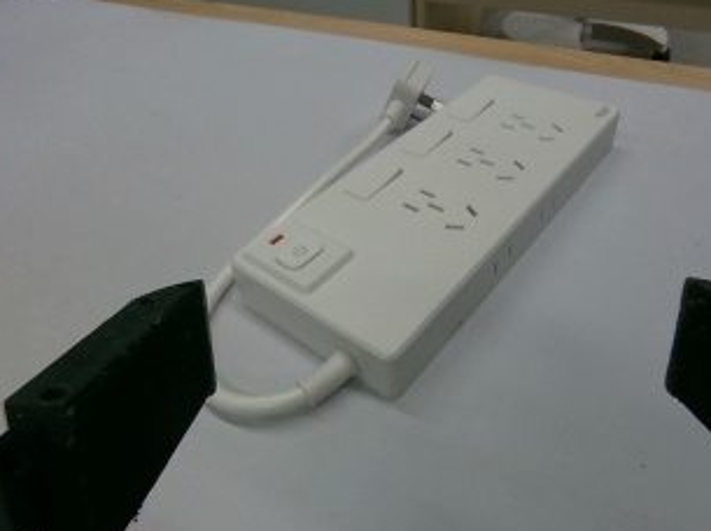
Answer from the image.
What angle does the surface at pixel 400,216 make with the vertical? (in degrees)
89°
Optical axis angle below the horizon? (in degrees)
43°
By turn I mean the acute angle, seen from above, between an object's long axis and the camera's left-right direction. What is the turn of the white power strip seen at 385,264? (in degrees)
49°
